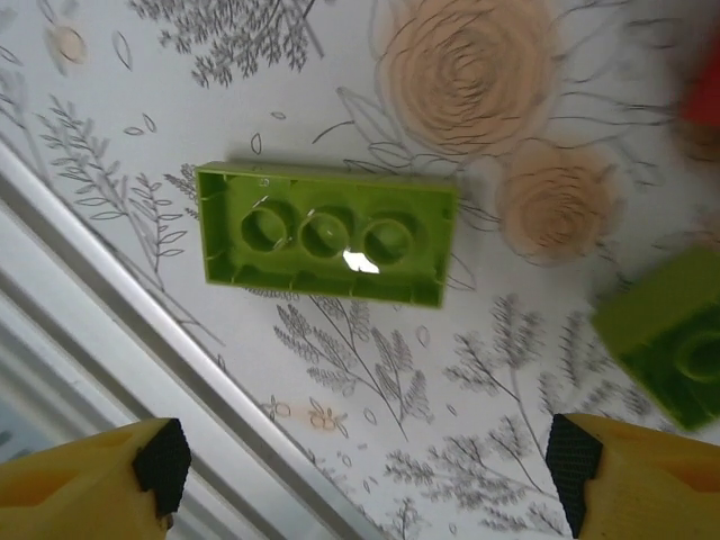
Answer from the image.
Q: If I tell someone standing where the camera is to look right of the aluminium rail at [90, 315] to find the upturned green brick at [326, 236], is that correct advice? Format: JSON
A: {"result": "yes"}
Q: In the camera view, which side of the aluminium rail at [90, 315], right or left, faces toward the gripper? Format: JSON
A: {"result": "right"}
